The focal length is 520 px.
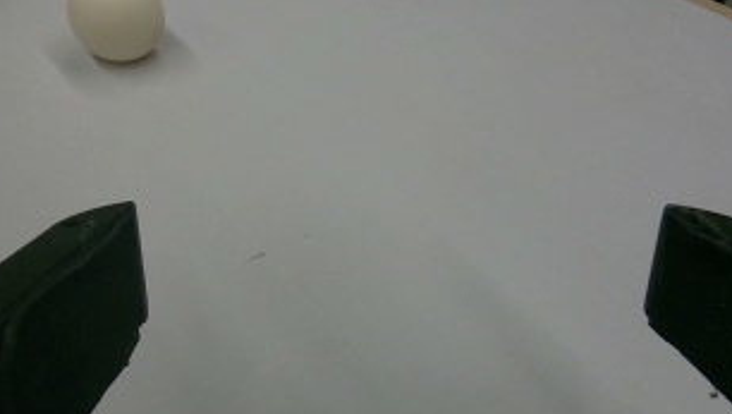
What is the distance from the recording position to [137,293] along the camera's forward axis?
8.3 centimetres

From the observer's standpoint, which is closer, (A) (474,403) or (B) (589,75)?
(A) (474,403)

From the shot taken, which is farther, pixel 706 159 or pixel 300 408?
pixel 706 159

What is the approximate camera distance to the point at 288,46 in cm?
26.1

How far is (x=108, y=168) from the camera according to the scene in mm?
190

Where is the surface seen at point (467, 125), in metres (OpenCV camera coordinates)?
(0.047, -0.038, 0.241)

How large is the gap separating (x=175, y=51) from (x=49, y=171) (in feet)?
0.293

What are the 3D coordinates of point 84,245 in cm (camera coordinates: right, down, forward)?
(-3.9, 0.5, 7.1)

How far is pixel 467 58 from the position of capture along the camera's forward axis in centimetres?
28.0

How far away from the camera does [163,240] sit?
0.173 m

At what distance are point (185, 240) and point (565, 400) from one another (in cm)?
13.0

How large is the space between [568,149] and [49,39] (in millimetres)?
247

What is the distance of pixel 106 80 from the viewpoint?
22.3cm

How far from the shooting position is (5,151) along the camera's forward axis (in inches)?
7.38

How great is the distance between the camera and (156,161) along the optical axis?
196mm

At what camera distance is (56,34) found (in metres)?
0.238

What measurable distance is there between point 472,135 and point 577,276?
0.079 m

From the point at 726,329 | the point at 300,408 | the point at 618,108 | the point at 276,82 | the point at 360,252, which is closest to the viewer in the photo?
the point at 726,329

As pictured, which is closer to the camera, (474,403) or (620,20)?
(474,403)

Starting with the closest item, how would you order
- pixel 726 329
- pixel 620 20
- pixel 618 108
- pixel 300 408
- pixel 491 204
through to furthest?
pixel 726 329 < pixel 300 408 < pixel 491 204 < pixel 618 108 < pixel 620 20

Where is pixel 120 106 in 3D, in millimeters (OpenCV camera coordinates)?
(-103, -42, 213)

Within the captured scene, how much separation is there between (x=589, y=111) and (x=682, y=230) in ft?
0.657
